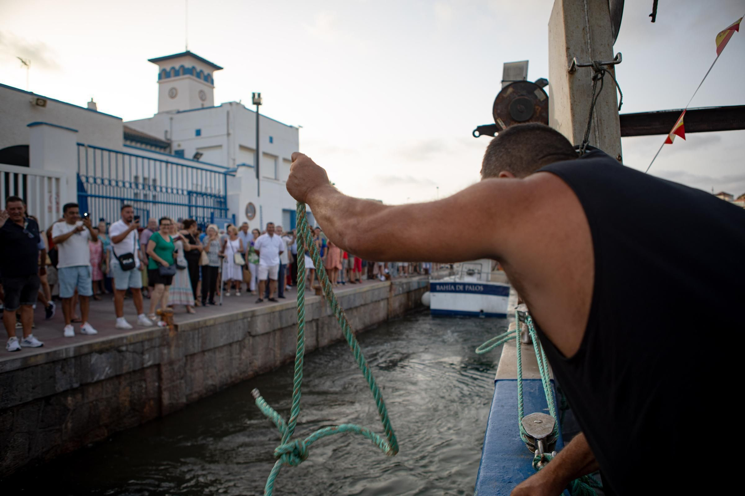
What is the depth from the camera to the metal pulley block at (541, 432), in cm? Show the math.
Edges: (538, 412), (538, 452)
Real span across the view ≈ 19.2 cm
Span in pixels = 452 - 412 = 40 px
Focal length ≈ 470 px
Depth = focal length × real span / span in pixels = 470 × 19.2 / 40 = 225.6 cm
